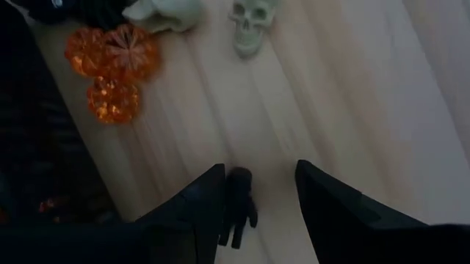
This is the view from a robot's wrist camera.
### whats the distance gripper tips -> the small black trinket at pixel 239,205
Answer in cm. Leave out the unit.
1.7

